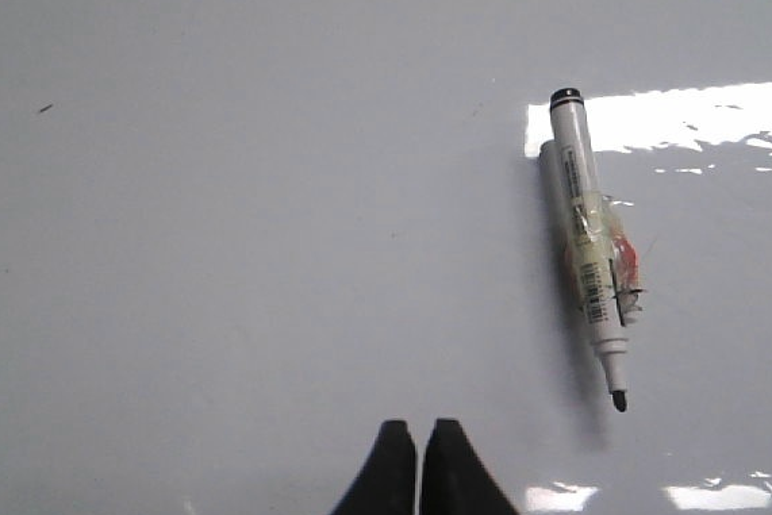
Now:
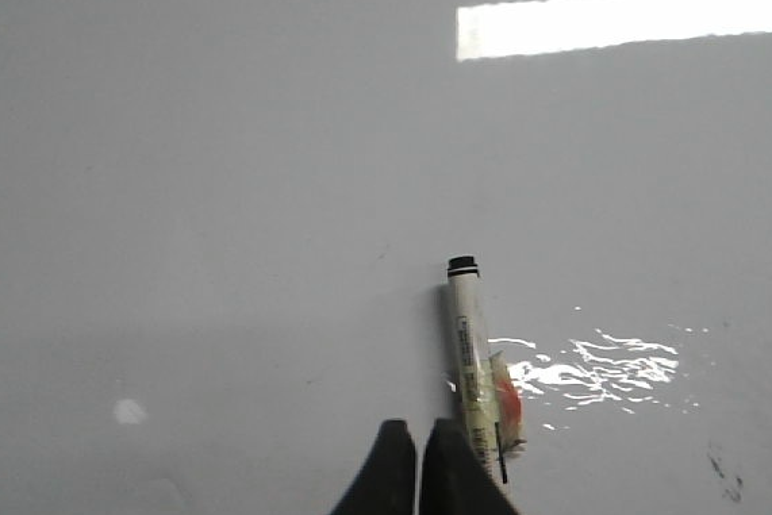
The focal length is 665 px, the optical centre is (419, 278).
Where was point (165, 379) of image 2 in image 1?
[241, 229]
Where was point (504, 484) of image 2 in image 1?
[621, 327]
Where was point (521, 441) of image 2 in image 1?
[638, 290]
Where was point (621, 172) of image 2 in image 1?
[741, 28]
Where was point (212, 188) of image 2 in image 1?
[302, 51]
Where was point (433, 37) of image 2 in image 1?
out of view
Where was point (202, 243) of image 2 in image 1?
[288, 101]
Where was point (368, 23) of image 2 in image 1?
out of view
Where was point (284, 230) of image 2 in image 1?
[373, 88]
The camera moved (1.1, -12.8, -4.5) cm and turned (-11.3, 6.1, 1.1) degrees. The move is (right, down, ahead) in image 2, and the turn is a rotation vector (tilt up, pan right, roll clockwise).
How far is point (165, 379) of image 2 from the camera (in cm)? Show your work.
In image 1: (241, 229)
Lens distortion: small
Without the rotation = (241, 229) rotated by (11.3, -6.1, -1.1) degrees = (152, 93)
Disparity in y = 93 - 379 = -286 px
Pixels from centre = 93 - 278 = -185 px
Depth = (focal length * move down - pixels from centre * move ahead) / disparity = (665 * (-12.8) - (-185) * (-4.5)) / (-286) = (-8512 - 832.5) / (-286) = -9344.5 / (-286) = 32.7 cm
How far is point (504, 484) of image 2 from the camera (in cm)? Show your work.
In image 1: (621, 327)
Lens distortion: small
Without the rotation = (621, 327) rotated by (11.3, -6.1, -1.1) degrees = (546, 193)
Disparity in y = 193 - 484 = -291 px
Pixels from centre = 193 - 278 = -85 px
Depth = (focal length * move down - pixels from centre * move ahead) / disparity = (665 * (-12.8) - (-85) * (-4.5)) / (-291) = (-8512 - 382.5) / (-291) = -8894.5 / (-291) = 30.6 cm
